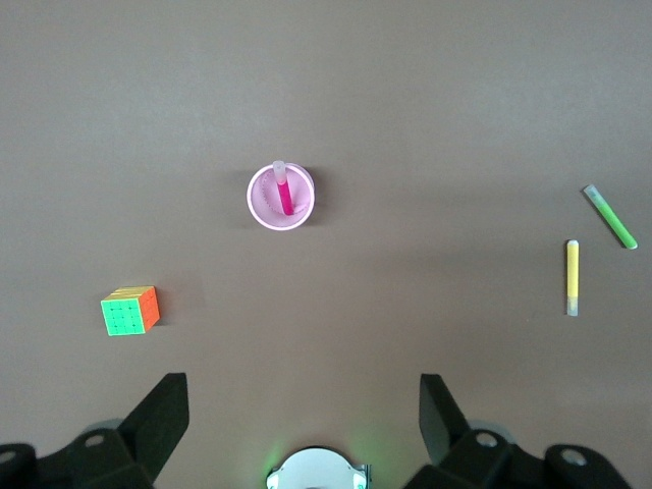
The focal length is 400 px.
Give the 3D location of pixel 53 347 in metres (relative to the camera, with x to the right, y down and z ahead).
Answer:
(-0.486, 0.175, 0.689)

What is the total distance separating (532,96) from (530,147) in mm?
75

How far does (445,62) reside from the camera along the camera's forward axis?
57.9 cm

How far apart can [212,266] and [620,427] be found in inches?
31.22

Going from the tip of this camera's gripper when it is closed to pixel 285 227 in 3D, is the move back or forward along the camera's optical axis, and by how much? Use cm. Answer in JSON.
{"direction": "forward", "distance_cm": 37.5}

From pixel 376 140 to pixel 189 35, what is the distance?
314 mm

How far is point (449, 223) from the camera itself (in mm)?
636

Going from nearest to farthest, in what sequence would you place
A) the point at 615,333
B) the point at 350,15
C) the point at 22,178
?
the point at 350,15
the point at 22,178
the point at 615,333

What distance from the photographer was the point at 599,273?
2.147 feet

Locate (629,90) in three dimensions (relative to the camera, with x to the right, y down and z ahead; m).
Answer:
(0.450, -0.238, 0.587)

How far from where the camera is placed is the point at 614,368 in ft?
2.28

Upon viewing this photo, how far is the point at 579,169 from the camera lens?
2.019 feet

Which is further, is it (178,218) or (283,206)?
(178,218)

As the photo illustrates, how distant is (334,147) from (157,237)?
32.3 centimetres

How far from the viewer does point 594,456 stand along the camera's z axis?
95 millimetres

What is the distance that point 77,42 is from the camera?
0.57 m

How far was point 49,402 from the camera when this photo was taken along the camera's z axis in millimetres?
715

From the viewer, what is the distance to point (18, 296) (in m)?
0.67

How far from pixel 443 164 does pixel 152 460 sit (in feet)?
1.90

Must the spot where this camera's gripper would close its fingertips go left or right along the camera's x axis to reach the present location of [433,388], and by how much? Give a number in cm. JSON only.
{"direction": "right", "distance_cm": 4.6}

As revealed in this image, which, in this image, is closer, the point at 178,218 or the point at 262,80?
the point at 262,80

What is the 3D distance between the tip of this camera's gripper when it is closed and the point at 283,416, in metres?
0.61

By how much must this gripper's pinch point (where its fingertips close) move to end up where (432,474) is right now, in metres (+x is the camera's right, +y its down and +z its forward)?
(0.033, -0.013, -0.079)

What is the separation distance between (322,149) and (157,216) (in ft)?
0.94

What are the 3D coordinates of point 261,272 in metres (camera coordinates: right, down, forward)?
(-0.112, 0.039, 0.656)

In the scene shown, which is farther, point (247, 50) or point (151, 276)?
point (151, 276)

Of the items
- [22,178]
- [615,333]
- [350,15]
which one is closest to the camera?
[350,15]
